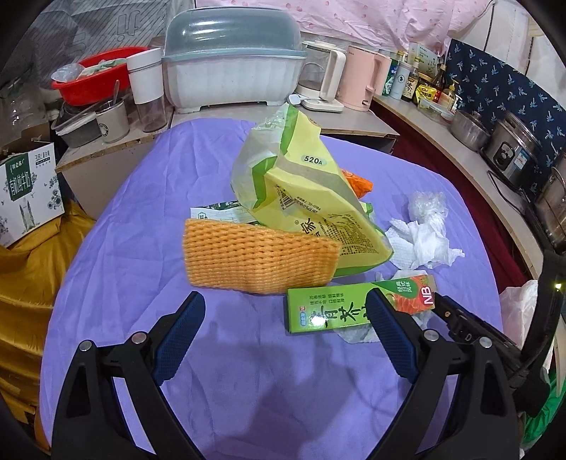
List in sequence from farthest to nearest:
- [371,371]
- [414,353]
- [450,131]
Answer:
[450,131] > [371,371] > [414,353]

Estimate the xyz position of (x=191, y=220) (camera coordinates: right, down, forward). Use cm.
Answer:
(-7.6, -0.7, 16.9)

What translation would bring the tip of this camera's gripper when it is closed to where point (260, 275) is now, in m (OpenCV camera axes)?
(-0.019, 0.003, 0.046)

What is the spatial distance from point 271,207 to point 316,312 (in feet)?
0.325

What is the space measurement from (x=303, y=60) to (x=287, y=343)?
647 millimetres

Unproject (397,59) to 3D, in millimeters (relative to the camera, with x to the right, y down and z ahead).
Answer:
(570, -853, 723)

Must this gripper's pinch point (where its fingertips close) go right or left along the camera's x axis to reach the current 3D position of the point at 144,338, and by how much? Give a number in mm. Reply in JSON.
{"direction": "left", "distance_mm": 54}

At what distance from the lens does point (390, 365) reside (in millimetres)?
171

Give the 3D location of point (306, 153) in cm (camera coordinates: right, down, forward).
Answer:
(1.6, -5.3, 14.7)

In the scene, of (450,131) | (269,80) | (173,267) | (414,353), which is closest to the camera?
(414,353)

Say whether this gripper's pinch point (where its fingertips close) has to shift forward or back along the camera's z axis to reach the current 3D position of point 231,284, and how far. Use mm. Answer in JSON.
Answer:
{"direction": "forward", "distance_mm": 58}

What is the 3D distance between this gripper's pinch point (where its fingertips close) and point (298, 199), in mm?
56

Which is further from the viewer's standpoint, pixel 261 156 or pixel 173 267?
pixel 173 267

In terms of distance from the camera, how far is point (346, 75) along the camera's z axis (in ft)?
1.978

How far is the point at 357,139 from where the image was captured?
594mm

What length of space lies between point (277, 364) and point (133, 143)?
21.17 inches

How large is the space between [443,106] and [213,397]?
50.66 inches

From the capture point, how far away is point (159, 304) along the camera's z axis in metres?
0.178

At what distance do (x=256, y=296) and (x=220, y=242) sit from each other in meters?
0.068

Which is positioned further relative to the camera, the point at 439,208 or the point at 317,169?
the point at 439,208

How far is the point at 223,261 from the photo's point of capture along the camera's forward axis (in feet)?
0.568

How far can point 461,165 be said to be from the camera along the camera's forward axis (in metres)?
0.446

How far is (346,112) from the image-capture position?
25.04 inches

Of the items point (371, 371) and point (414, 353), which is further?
point (371, 371)

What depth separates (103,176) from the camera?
0.418 m

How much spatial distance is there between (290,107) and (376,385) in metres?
0.263

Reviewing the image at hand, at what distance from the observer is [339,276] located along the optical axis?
0.688ft
